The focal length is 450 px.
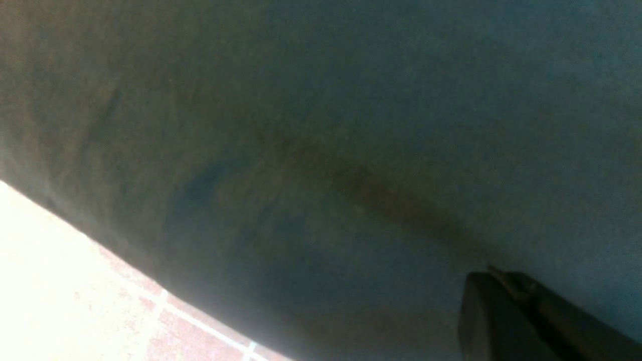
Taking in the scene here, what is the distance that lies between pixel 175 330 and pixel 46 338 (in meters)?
0.071

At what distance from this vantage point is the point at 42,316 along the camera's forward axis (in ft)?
0.730

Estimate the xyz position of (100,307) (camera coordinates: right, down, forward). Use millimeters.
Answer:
(-108, 56, 215)

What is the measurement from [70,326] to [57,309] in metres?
0.010

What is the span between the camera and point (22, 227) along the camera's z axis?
0.218m

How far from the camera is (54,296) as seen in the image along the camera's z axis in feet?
0.720

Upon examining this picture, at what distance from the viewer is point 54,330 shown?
222 mm

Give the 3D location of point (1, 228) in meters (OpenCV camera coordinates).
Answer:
(-0.159, 0.019, 0.220)

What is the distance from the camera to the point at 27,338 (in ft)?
0.743

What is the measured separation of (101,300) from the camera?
215 millimetres

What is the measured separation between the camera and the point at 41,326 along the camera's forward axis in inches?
8.81

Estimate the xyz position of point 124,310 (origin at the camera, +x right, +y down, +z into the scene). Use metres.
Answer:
(-0.096, 0.056, 0.213)

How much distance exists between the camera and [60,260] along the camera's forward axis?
0.708 ft

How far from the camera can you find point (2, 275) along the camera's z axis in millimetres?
224
